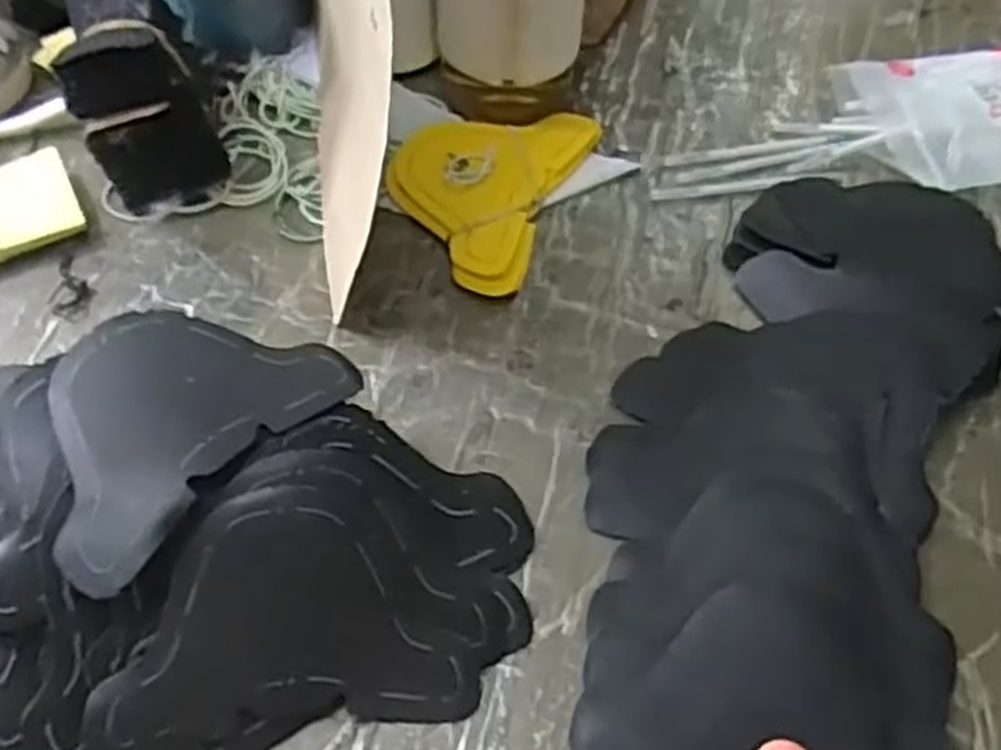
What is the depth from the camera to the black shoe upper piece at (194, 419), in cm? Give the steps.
Edges: (58, 568), (326, 346)
Real size across the view ≈ 13.5 cm
Size in the image = √((326 − 58)² + (568 − 346)²) = 348 px
Focal length ≈ 950 px
Depth = focal length × real size ÷ size in the image = 950 × 13.5 ÷ 348 = 36.9 cm
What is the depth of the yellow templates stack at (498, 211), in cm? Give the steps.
Edges: (391, 158), (587, 156)
Real size across the view ≈ 10.8 cm
Size in the image = √((587 − 391)² + (158 − 156)²) = 196 px
Depth = focal length × real size ÷ size in the image = 950 × 10.8 ÷ 196 = 52.3 cm
